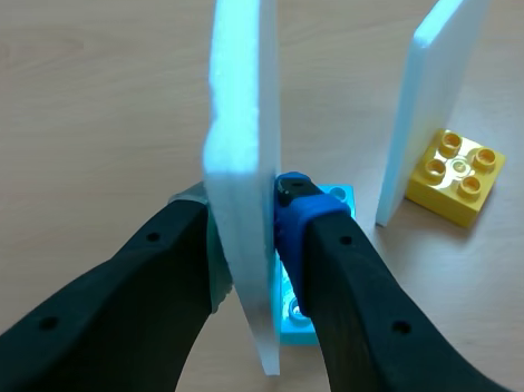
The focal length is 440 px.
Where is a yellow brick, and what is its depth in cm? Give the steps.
Position in the image: (455, 175)
Edge pixels: (436, 212), (471, 140)
Apparent span = √((471 - 436)² + (212 - 140)²) = 80 px
Actual span ≈ 3.6 cm
Depth = focal length × actual span / apparent span = 440 × 3.6 / 80 = 19.8 cm
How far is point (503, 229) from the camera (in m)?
0.201
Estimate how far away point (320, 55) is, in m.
0.270
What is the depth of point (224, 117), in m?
0.070
